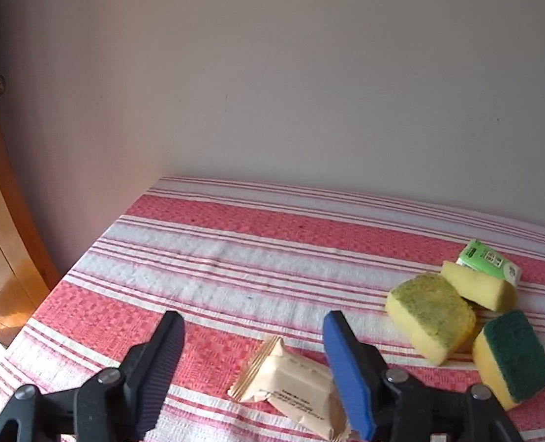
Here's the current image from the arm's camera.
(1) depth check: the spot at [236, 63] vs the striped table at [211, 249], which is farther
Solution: The spot at [236, 63].
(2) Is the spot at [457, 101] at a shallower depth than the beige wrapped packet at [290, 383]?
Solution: No.
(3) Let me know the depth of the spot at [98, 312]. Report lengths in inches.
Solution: 8.1 in.
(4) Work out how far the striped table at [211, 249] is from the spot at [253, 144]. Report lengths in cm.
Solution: 16.1 cm.
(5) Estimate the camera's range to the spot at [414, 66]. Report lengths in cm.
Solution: 28.2 cm.
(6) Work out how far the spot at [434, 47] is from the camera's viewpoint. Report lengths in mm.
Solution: 264 mm.
